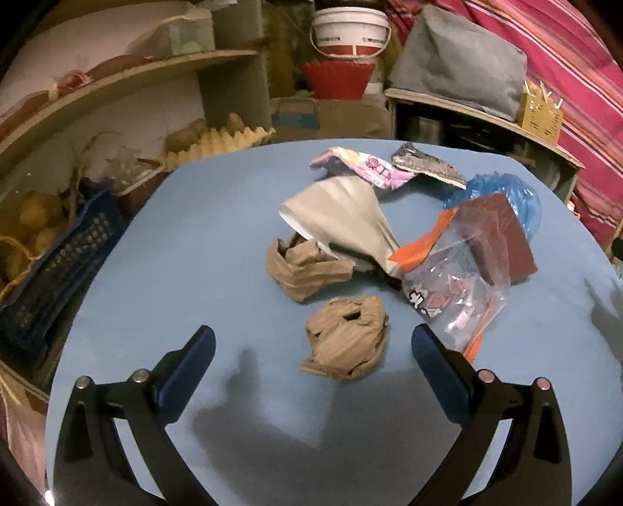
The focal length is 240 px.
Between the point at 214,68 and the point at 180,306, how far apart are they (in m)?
0.773

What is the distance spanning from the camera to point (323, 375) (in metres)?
0.125

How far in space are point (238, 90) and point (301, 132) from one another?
25.0 cm

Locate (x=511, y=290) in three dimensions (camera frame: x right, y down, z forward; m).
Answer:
(0.169, 0.029, 0.150)

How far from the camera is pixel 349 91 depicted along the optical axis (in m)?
0.584

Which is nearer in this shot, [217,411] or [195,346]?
[195,346]

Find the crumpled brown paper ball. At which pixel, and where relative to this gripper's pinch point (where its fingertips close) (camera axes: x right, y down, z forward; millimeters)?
(345,338), offset (16, 4, -23)

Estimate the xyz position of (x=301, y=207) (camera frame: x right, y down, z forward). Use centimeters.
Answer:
(-0.6, -2.9, 14.2)

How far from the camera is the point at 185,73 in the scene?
0.508 meters

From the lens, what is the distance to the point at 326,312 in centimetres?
12.5

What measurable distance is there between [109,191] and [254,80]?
51.8 cm

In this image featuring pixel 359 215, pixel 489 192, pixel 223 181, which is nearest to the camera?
pixel 359 215

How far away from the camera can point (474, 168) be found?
309 millimetres

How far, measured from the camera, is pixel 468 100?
0.547m

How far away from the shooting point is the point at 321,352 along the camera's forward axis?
109 mm

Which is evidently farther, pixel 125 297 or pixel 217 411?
pixel 125 297

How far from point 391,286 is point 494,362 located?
9.6 cm

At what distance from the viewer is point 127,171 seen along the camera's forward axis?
0.351 m
